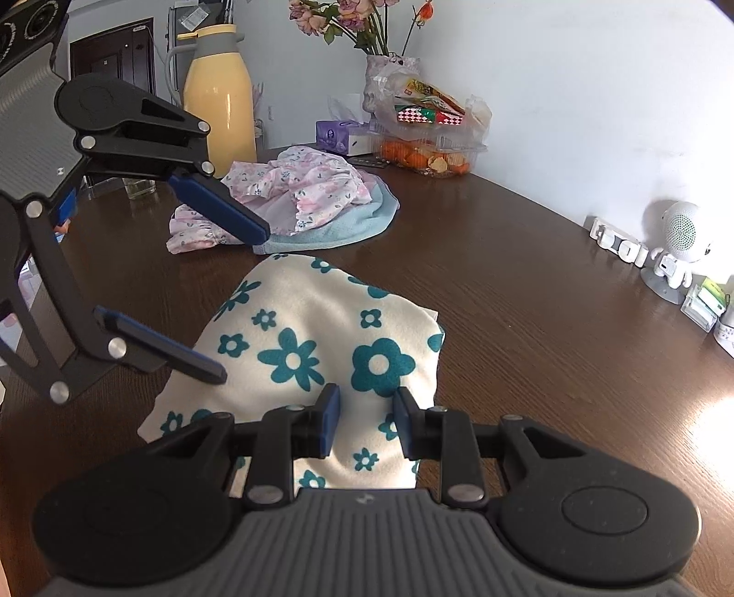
Operator: Can you tell how far the light blue towel at pixel x=340, y=230 is from the camera in mm? Number only.
Robot: 371
Operator: The spot at x=486, y=69 and the pink floral garment at pixel x=298, y=188: which one is nearer to the camera?
Robot: pink floral garment at pixel x=298, y=188
Operator: Camera-wise, the yellow flask at pixel x=220, y=97 or the dark wooden table at pixel x=528, y=285, which is closer?
Robot: dark wooden table
Operator: How far into the scene is the spot at x=540, y=314, counting from the camera in mm? Number only.
Robot: 291
Operator: What is the distance between the camera and the spot at x=335, y=255 in mm? Number only.
Robot: 355
Operator: Estimate depth: the spot at x=600, y=248. (in mm) Number only.
Robot: 421
Operator: Which is more close to camera, the spot at x=480, y=120 or the spot at x=255, y=368?
Robot: spot at x=255, y=368
